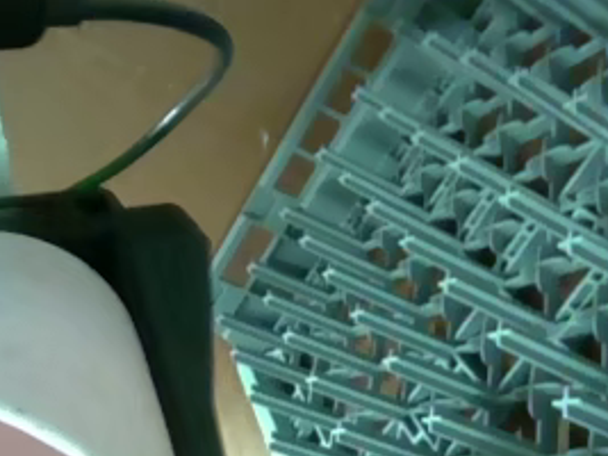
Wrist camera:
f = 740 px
The 3D distance between the spot at pixel (370, 270) and the spot at pixel (420, 153) comes to 10.3 centimeters.
Along the camera's viewing axis, the spot at pixel (420, 153) is 60.7 centimeters out.
The range from the camera to the spot at pixel (60, 140) is 82.6 centimeters.
The distance between the lens and the spot at pixel (274, 261) is 63.8 centimeters.
Seen from the camera, the spot at pixel (511, 101) lies at a depth of 54.6 centimeters.
The spot at pixel (370, 270) and the spot at pixel (219, 204) differ in depth, and the closer of them is the spot at pixel (370, 270).
The spot at pixel (142, 108) sits 84.1 centimeters from the camera.
